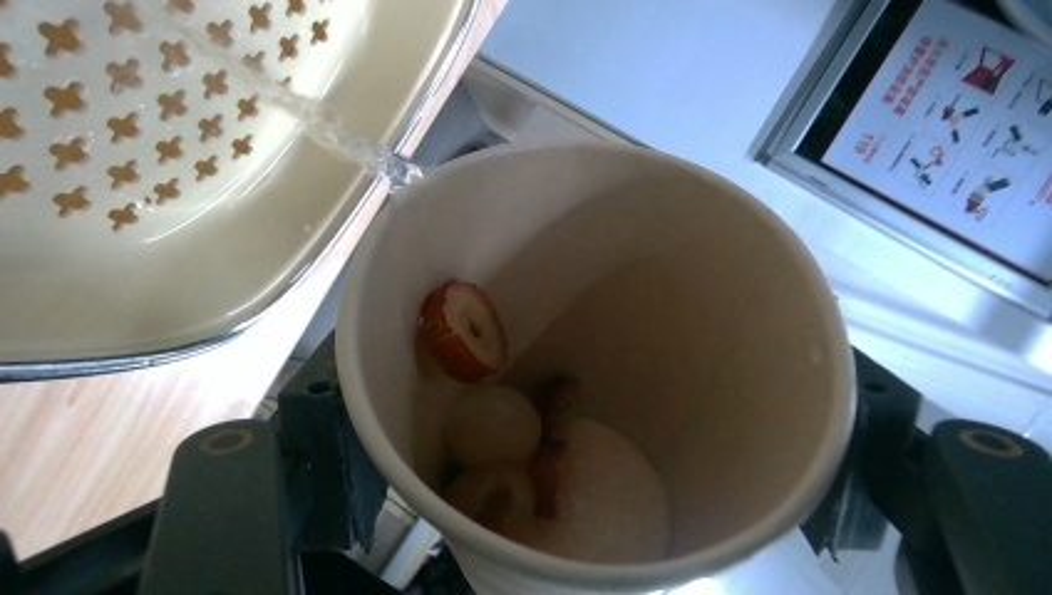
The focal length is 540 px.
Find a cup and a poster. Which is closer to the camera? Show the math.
Cup: at (619, 249), depth ≈ 11.4 cm
Poster: at (944, 137), depth ≈ 127.9 cm
Compare the depths: 11.4 < 127.9
Closer: cup
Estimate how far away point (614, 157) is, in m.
0.094
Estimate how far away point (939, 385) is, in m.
1.502
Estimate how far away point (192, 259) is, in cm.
13.6
